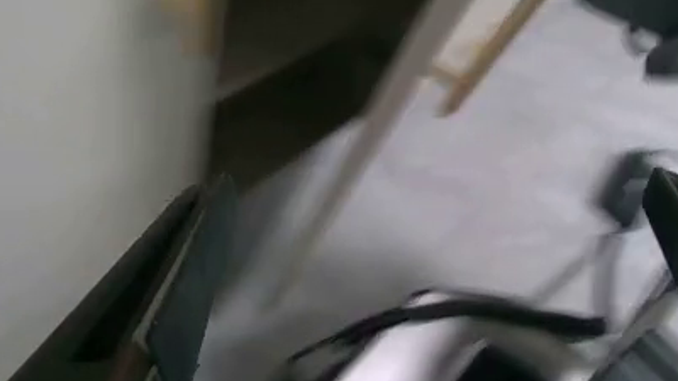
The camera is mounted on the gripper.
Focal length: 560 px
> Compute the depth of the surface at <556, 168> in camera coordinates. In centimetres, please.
116.9 centimetres
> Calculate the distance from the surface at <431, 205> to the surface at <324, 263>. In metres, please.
0.244 metres
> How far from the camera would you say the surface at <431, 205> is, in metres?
1.031 metres
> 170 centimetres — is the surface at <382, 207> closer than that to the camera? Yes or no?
yes
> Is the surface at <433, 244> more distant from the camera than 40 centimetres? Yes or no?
yes
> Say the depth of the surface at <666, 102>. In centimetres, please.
142.3 centimetres
